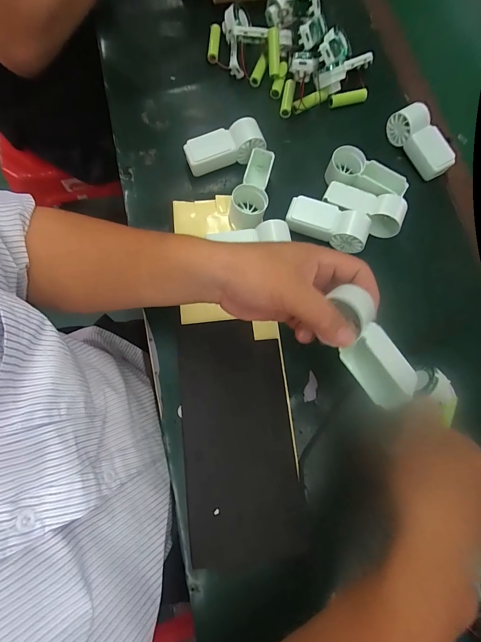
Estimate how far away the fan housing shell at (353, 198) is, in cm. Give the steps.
Opposite edges: (322, 199), (405, 217)
Real size ≈ 10.0 cm
Size in the image = sqrt((405 - 322)^2 + (217 - 199)^2) = 85 px
Focal length ≈ 320 px
Depth = focal length * real size / size in the image = 320 * 10.0 / 85 = 37.6 cm
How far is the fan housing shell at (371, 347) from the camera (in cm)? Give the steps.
Opposite edges: (333, 290), (401, 406)
Real size ≈ 9.8 cm
Size in the image = sqrt((401 - 333)^2 + (406 - 290)^2) = 134 px
Depth = focal length * real size / size in the image = 320 * 9.8 / 134 = 23.4 cm
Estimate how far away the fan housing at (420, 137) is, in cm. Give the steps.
Opposite edges: (398, 110), (438, 177)
Real size ≈ 9.8 cm
Size in the image = sqrt((438 - 398)^2 + (177 - 110)^2) = 78 px
Depth = focal length * real size / size in the image = 320 * 9.8 / 78 = 40.2 cm
